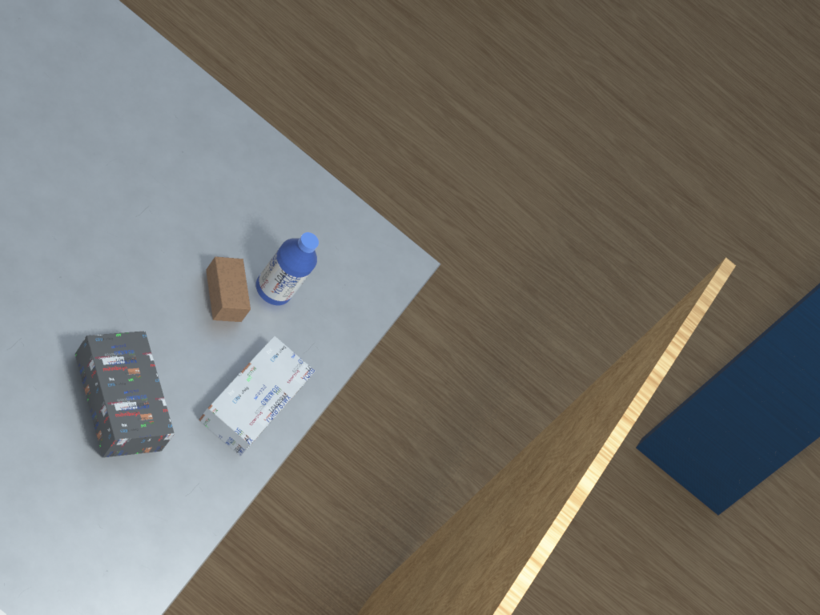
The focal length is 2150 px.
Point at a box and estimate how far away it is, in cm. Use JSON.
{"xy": [228, 289], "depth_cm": 339.4}
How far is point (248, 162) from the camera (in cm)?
359.3
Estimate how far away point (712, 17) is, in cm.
570.9
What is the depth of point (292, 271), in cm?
338.9
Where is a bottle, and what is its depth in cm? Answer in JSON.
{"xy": [287, 269], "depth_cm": 338.9}
